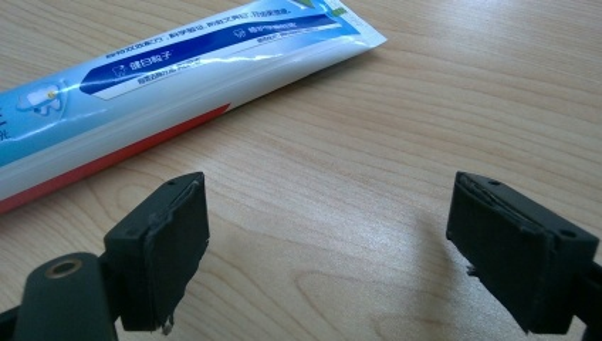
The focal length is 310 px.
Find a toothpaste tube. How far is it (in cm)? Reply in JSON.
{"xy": [163, 78], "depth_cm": 11.4}
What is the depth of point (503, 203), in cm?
7.0
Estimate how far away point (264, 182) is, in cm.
12.3
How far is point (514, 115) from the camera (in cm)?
13.1
